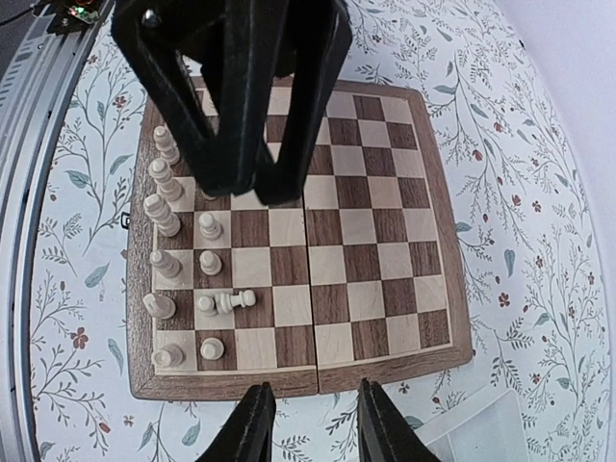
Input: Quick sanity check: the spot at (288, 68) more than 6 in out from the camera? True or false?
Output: false
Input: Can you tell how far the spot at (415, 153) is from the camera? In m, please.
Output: 0.303 m
